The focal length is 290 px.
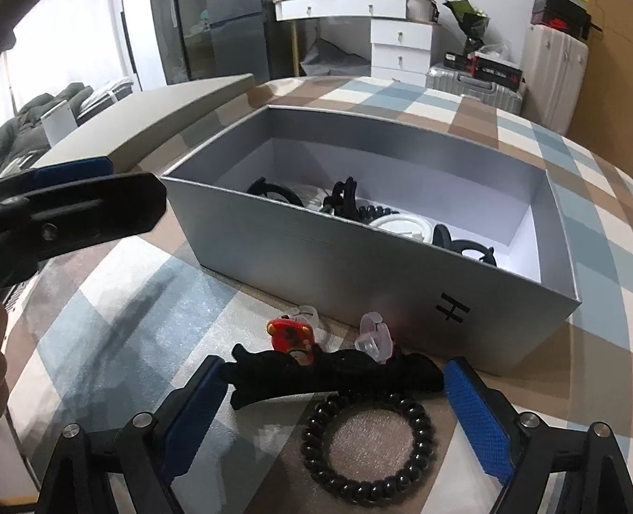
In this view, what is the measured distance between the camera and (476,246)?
0.424ft

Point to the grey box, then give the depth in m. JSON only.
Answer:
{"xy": [423, 281], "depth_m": 0.093}

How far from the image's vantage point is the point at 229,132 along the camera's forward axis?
156 millimetres

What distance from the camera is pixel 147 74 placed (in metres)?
2.146

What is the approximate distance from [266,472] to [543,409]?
0.439ft

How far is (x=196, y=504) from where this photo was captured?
8.1cm

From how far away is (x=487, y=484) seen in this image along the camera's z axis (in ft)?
0.251

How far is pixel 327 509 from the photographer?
0.264 ft

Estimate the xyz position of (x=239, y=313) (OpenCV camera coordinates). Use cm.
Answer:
(-4.1, 2.9, 14.7)

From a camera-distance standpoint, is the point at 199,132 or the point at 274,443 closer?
the point at 274,443

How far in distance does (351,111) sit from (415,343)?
31.6cm

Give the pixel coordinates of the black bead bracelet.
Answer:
(367, 445)

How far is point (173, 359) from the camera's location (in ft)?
0.424

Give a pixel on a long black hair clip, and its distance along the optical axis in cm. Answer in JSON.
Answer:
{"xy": [330, 375], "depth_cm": 10.7}

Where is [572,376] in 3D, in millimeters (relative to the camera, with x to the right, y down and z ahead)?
(140, 63, 100)

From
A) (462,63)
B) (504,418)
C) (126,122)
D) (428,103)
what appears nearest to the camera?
(504,418)

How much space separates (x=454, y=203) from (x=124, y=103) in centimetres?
62.6

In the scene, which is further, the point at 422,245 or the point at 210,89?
the point at 210,89

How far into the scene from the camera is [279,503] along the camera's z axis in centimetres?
8.3

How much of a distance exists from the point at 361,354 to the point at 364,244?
46mm
